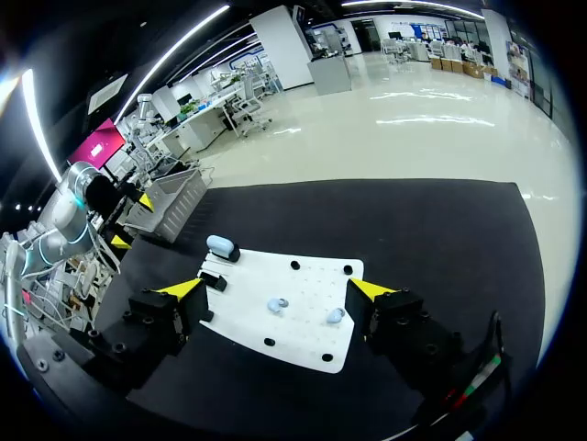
Please verify whether the lens is less than 0.1m from the spot at pixel (x=369, y=312).
Yes
The spot at pixel (x=201, y=315) from the spot at pixel (x=328, y=70), distance? Use a full sentence.
The 3D distance between the spot at pixel (x=201, y=315) and the spot at pixel (x=328, y=70) comes to 4.23m.
What's the distance from my viewpoint to the spot at pixel (x=201, y=315)? Use a full sentence.
The spot at pixel (x=201, y=315) appears at a camera distance of 0.09m.
Is the spot at pixel (x=156, y=136) more than 3m from where the picture was taken?
Yes
Determine whether the spot at pixel (x=395, y=208) is positioned at a distance of less than 0.2m from the camera.
No
distance from camera to the spot at pixel (x=260, y=91)? Use a full sentence.
The depth at the spot at pixel (x=260, y=91) is 4.47m.
distance camera the spot at pixel (x=328, y=70)
Use a full sentence.
The depth at the spot at pixel (x=328, y=70) is 3.00m.
The spot at pixel (x=280, y=77) is how far from the camera? Use a full sentence.
By my estimate, the spot at pixel (x=280, y=77) is 4.18m from the camera.
